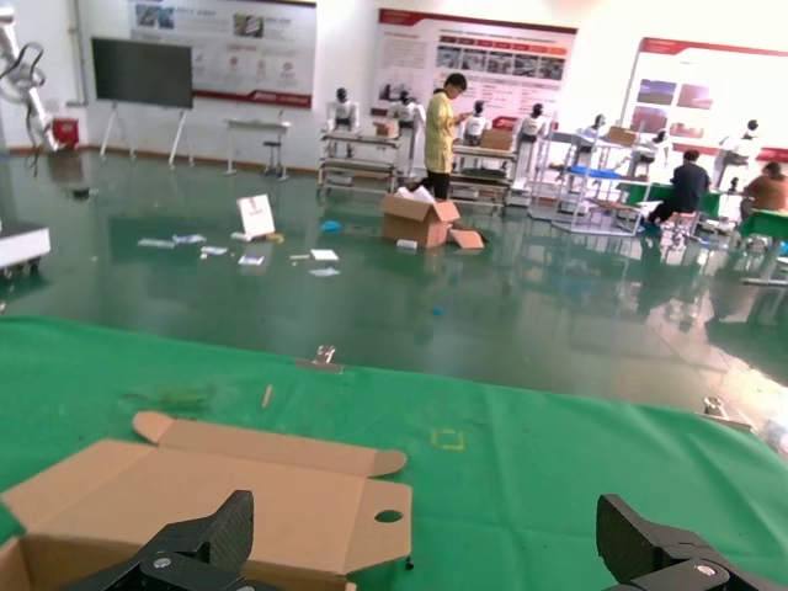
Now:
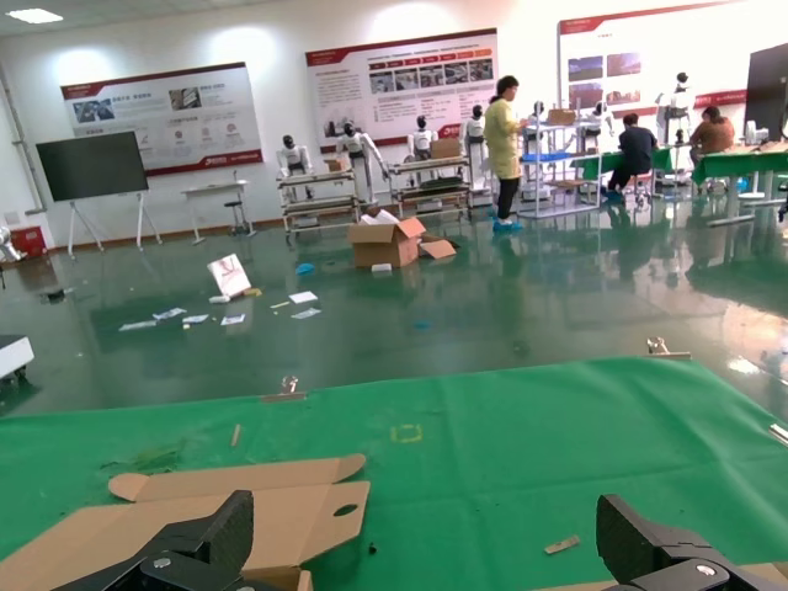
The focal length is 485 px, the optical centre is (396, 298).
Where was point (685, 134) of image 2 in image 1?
[739, 183]
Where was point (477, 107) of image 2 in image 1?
[537, 105]
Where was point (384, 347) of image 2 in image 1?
[394, 325]
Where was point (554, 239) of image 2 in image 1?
[581, 256]
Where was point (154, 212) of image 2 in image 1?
[193, 133]
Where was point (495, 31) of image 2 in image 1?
[575, 32]
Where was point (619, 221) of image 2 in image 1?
[650, 254]
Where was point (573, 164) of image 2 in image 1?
[619, 186]
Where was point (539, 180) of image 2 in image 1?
[582, 194]
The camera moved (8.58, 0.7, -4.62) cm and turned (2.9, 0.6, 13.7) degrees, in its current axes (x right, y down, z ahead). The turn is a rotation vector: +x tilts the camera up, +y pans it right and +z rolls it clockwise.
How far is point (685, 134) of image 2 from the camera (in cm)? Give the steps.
Match in image 1: (739, 183)
Lens distortion: small
Without the rotation = (739, 183) rotated by (-2.9, -0.6, -13.7) degrees = (693, 134)
Parallax in x = 693 - 685 = 8 px, too small to triangulate
Estimated depth ≈ 624.9 cm
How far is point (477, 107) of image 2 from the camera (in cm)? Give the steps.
Match in image 1: (537, 105)
Lens distortion: small
Without the rotation = (537, 105) rotated by (-2.9, -0.6, -13.7) degrees = (483, 107)
Parallax in x = 483 - 477 = 6 px, too small to triangulate
Estimated depth ≈ 653.9 cm
